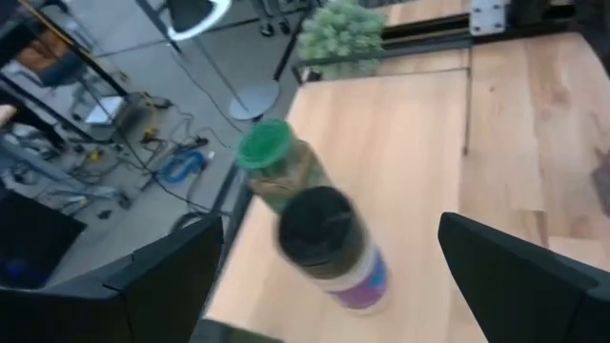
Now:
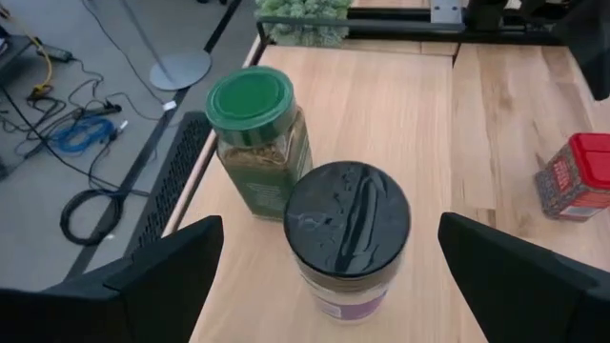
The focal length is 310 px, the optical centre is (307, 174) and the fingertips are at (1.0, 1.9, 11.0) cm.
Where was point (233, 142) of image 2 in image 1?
[256, 176]
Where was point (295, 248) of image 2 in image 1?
[288, 251]
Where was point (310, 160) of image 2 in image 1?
[326, 182]
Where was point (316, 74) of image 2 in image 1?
[343, 106]
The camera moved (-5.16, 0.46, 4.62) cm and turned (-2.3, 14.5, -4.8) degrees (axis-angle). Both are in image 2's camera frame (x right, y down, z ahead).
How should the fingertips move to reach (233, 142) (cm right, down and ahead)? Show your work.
In image 1: (256, 176)
Lens distortion: small
With the camera's turn undone = (256, 176) rotated by (2.3, -14.5, 4.8) degrees = (171, 155)
Parallax in x = 171 - 233 = -62 px
Pixels from centre = 171 - 307 = -136 px
Depth = (focal length × move right - pixels from centre × move ahead) / parallax = (310 × (-5.16) - (-136) × 4.62) / (-62) = (-1599.6 - (-628.32)) / (-62) = -971.28 / (-62) = 15.7 cm
Right of the camera = (x - centre x) × depth / focal length = (233 - 307) × 15.7 / 310 = -3.7 cm
Down from the camera = (y - centre y) × depth / focal length = (142 - 174) × 15.7 / 310 = -1.6 cm
From the fingertips = (right, down, depth) - fingertips = (-3.7, -1.6, 15.7) - (1.0, 1.9, 11.0) = (-4.7, -3.5, 4.7) cm
Is that point where the fingertips would close? no
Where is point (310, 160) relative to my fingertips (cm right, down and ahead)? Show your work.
In image 1: (326, 182)
Lens distortion: small
With the camera's turn undone = (326, 182) rotated by (2.3, -14.5, 4.8) degrees = (247, 168)
Parallax in x = 247 - 310 = -63 px
Pixels from centre = 247 - 307 = -60 px
Depth = (focal length × move right - pixels from centre × move ahead) / parallax = (310 × (-5.16) - (-60) × 4.62) / (-63) = (-1599.6 - (-277.2)) / (-63) = -1322.4 / (-63) = 21.0 cm
Right of the camera = (x - centre x) × depth / focal length = (310 - 307) × 21.0 / 310 = 0.2 cm
Down from the camera = (y - centre y) × depth / focal length = (160 - 174) × 21.0 / 310 = -0.9 cm
From the fingertips = (right, down, depth) - fingertips = (0.2, -0.9, 21.0) - (1.0, 1.9, 11.0) = (-0.8, -2.8, 10.0) cm
Is that point where the fingertips would close? no
